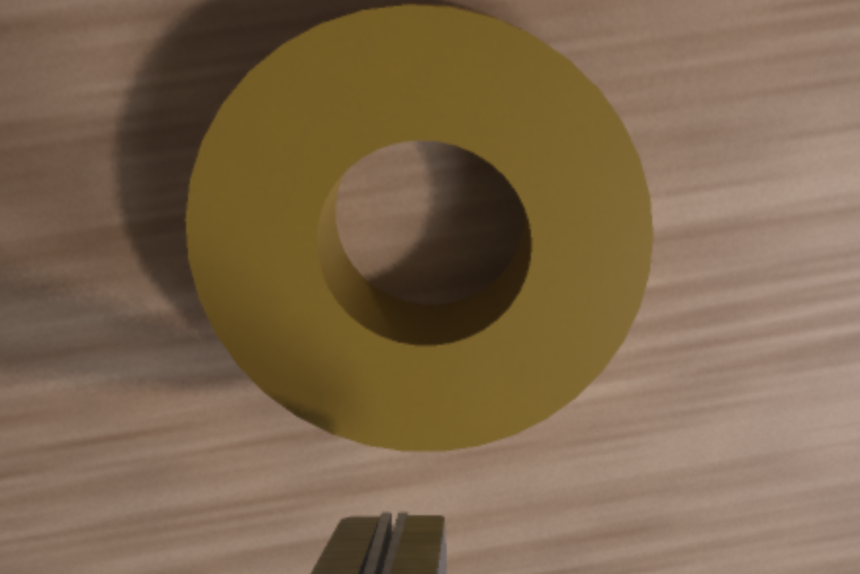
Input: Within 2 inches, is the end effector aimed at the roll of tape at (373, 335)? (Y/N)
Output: Y
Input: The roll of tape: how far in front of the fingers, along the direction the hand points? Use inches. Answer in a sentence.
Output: Projected onto the approach axis, the distance from the fingertips to the roll of tape comes to 0.8 inches.
